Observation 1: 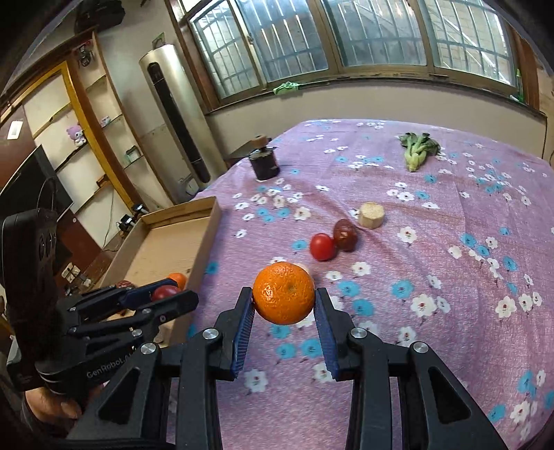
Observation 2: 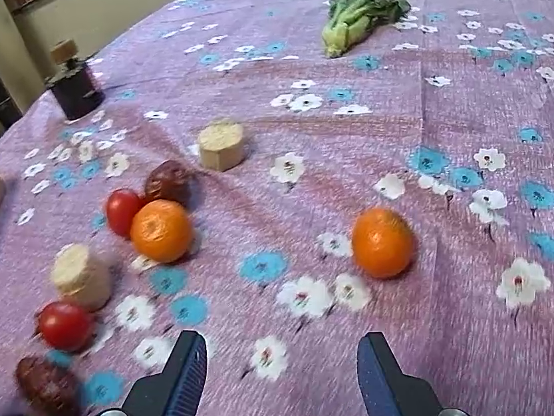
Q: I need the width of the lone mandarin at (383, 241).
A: 3.1 centimeters
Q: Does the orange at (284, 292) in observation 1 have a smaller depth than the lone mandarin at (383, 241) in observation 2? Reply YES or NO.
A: YES
